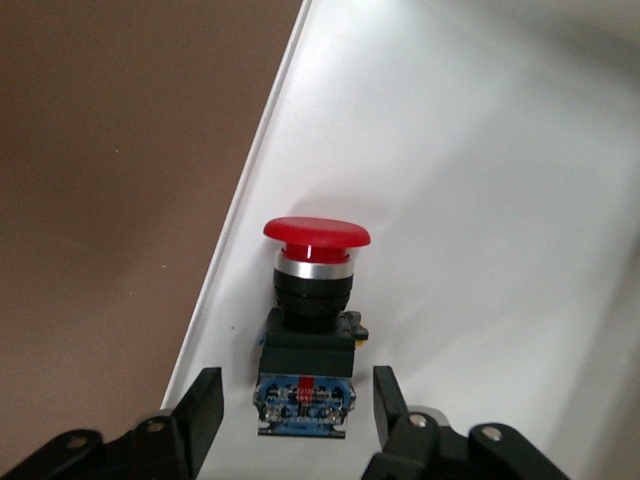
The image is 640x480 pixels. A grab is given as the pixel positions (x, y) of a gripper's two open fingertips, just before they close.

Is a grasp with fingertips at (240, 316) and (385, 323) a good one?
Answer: Yes

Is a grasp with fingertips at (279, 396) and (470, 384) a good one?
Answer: No

